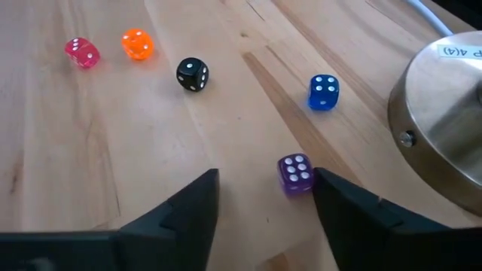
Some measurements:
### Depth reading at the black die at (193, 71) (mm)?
133

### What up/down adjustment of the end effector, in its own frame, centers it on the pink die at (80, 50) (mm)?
53 up

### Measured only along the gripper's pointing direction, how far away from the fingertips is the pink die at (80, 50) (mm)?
68

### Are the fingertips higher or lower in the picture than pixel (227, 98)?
lower

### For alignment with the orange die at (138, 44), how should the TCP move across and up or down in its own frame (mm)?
79 left / 56 up

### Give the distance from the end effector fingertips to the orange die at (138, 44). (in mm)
118

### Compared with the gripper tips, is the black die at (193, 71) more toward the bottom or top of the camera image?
top

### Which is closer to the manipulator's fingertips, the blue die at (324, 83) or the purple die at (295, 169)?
purple die

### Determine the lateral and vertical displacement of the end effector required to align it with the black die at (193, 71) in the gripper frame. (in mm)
40 left / 42 up

